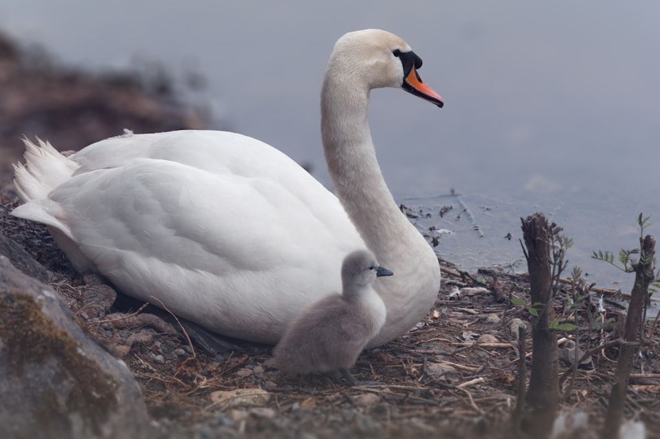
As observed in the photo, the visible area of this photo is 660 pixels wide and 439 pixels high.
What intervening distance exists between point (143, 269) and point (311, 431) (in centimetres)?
345

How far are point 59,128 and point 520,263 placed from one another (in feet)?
36.6

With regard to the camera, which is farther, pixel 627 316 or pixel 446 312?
pixel 446 312

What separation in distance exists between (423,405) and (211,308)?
2.05m

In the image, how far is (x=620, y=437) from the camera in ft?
21.3

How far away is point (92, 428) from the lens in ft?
21.3

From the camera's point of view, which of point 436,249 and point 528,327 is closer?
point 528,327

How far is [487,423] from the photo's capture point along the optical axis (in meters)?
7.08

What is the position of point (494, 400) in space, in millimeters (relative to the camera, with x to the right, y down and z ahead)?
(879, 961, 8540)

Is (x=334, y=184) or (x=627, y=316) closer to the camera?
(x=627, y=316)

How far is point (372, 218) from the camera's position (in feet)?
33.4

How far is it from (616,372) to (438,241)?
667 centimetres

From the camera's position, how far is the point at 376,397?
8.56 metres

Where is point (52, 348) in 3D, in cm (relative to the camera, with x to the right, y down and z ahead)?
(-126, 59, 729)

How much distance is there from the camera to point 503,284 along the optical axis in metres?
13.3

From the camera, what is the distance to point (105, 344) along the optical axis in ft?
26.2

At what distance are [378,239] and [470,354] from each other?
3.42ft

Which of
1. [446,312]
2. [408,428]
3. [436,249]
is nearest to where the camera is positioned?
[408,428]

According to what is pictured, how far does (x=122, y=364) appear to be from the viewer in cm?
780

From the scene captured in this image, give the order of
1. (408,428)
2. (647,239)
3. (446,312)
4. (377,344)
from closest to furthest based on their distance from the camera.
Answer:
(408,428) < (647,239) < (377,344) < (446,312)

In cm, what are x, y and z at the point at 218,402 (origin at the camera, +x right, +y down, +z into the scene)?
(-57, 94, 827)

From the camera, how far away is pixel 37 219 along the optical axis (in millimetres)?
10967

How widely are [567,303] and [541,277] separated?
3574mm
